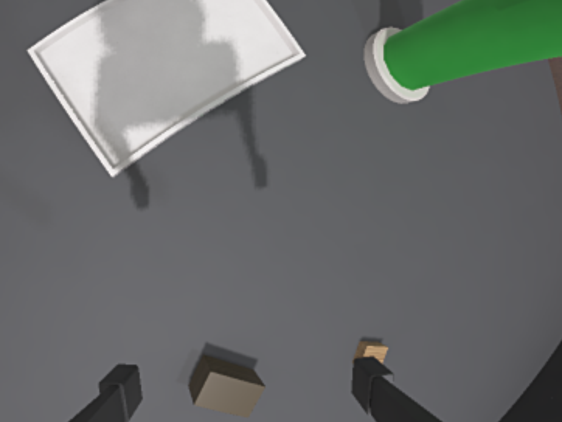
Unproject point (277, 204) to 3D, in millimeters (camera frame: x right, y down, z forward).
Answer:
(-3, -6, 301)

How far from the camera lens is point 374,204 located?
1.135 feet

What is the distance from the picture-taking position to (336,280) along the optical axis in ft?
1.08

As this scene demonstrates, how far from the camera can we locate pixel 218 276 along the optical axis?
0.28 meters

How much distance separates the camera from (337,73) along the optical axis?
0.32 metres

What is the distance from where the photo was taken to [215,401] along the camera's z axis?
250 mm

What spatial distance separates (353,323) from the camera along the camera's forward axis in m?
0.34

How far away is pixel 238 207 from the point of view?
0.939 feet

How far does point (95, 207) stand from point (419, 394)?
1.588 feet

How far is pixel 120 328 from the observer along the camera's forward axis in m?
0.25

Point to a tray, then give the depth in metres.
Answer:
(163, 56), 0.251 metres

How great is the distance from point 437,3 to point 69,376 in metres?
0.64

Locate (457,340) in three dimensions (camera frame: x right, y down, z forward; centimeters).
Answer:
(27.6, 18.8, 43.2)

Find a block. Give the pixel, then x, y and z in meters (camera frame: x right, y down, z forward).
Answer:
(225, 387), at (-0.046, 0.151, 0.253)

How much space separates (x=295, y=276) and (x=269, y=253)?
0.120 feet
